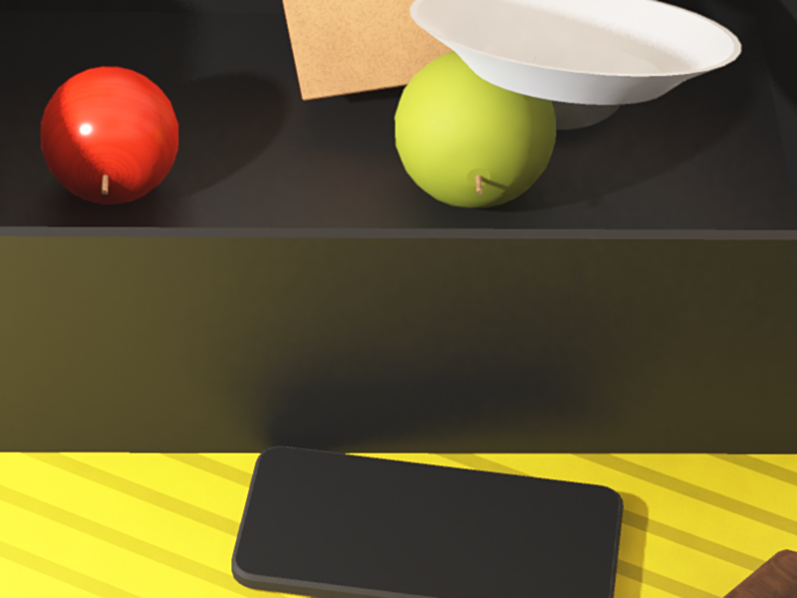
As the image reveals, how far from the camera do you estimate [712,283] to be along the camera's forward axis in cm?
99.9

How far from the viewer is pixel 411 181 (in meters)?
1.182

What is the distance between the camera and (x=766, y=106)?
1228 mm

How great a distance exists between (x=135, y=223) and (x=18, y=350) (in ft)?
0.504

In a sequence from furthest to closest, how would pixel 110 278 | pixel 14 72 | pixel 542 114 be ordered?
pixel 14 72, pixel 542 114, pixel 110 278

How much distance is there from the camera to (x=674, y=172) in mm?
1191

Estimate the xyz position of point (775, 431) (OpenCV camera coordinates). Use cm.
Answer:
(15.5, 5.4, 105.7)

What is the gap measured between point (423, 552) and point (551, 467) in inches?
3.00

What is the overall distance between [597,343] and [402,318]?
0.258 ft

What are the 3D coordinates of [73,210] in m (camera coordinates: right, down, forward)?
(-0.147, -0.040, 1.162)

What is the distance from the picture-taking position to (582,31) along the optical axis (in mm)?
1155

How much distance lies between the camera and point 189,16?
1.268 m

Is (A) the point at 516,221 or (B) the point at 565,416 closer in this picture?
(B) the point at 565,416

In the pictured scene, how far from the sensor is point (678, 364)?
1.029 metres

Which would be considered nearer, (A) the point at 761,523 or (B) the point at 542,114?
(A) the point at 761,523

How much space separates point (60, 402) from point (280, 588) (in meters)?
0.120

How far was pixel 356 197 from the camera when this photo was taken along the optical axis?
1.173m
